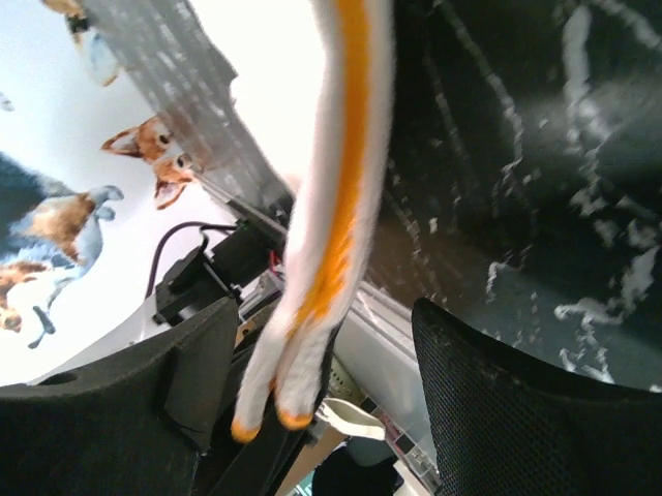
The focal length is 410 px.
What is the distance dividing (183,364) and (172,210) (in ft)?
2.357

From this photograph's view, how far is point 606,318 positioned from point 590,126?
62mm

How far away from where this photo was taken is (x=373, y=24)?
0.306ft

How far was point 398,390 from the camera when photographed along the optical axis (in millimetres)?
496

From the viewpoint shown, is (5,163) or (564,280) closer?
(564,280)

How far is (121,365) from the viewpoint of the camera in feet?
0.268

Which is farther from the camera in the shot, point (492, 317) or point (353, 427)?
point (353, 427)

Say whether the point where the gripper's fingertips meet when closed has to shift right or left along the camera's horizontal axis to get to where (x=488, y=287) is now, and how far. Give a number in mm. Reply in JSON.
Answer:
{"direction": "right", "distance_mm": 64}

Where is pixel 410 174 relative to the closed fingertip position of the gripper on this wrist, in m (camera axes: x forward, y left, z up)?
(0.001, -0.031, 0.049)

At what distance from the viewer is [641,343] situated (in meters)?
0.111

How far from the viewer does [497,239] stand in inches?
5.24

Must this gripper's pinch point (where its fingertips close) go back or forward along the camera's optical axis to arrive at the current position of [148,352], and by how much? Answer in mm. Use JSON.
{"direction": "back", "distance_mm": 60}

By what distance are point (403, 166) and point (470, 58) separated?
5.7cm

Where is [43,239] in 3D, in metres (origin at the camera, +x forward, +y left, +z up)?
(0.658, 0.472, 0.022)

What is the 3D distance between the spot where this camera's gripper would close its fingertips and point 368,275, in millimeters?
136

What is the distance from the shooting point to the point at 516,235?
12.4 cm

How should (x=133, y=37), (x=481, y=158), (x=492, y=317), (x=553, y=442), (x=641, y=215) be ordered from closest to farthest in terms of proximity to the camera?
(x=553, y=442), (x=641, y=215), (x=481, y=158), (x=492, y=317), (x=133, y=37)

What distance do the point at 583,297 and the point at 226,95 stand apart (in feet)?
0.792

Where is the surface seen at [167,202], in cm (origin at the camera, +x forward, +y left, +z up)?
(74.4, 30.3, 9.3)

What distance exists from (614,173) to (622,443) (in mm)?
59

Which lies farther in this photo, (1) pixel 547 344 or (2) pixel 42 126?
(2) pixel 42 126

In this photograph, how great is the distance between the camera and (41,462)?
0.053m

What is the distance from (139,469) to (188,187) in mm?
740

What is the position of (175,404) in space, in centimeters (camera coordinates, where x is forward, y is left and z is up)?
(8.8, 3.4, -3.3)

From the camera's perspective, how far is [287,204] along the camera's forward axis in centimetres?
33.6

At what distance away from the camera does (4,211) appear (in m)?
0.620

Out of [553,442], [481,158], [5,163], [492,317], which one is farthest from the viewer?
[5,163]
